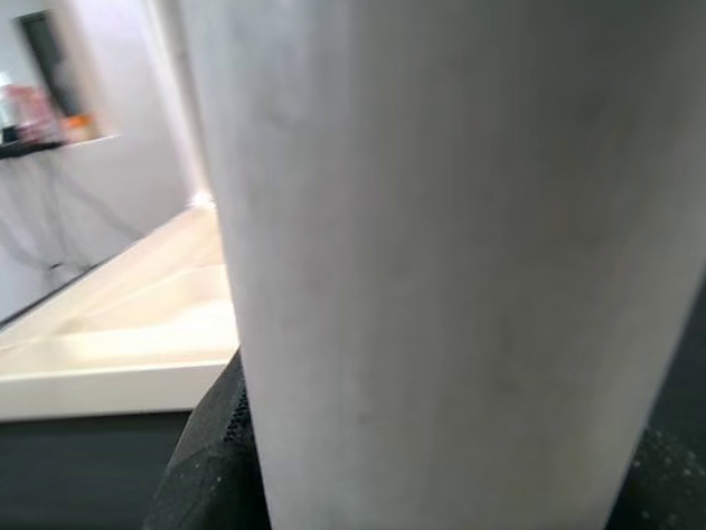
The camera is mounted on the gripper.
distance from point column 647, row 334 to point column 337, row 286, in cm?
I'd say 3.7 cm.
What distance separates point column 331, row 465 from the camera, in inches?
I'd estimate 2.4 in.
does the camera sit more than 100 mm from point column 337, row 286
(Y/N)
N
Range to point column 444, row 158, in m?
Point column 444, row 158 sits about 0.044 m away.
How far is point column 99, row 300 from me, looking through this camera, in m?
0.381 m or so.
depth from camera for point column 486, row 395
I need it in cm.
Its depth is about 5.4 cm.
